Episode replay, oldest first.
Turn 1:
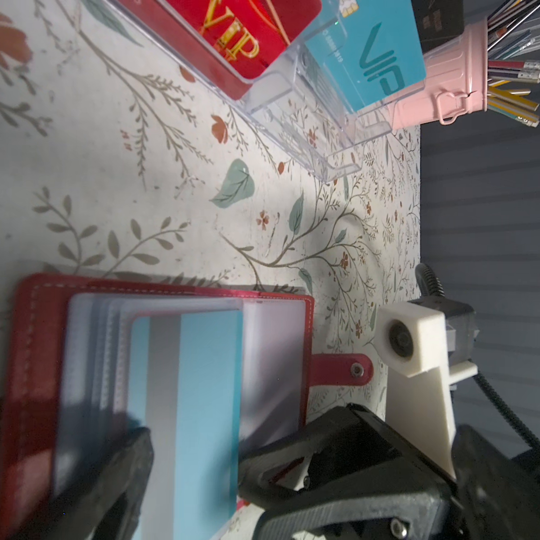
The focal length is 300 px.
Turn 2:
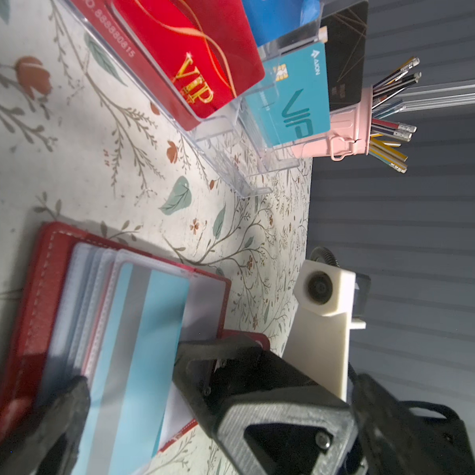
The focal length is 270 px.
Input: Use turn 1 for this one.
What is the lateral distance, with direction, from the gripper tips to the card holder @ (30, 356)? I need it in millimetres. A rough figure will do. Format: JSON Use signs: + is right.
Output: {"right_mm": -70}
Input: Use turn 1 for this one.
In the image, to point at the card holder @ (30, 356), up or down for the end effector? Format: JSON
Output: {"result": "up"}
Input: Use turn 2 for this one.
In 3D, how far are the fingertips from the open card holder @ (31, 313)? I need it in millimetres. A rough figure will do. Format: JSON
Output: {"result_mm": 67}
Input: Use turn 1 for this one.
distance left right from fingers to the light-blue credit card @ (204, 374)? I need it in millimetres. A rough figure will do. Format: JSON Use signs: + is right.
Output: {"right_mm": -37}
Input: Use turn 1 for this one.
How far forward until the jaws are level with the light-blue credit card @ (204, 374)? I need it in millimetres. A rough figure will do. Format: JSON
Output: {"result_mm": 30}
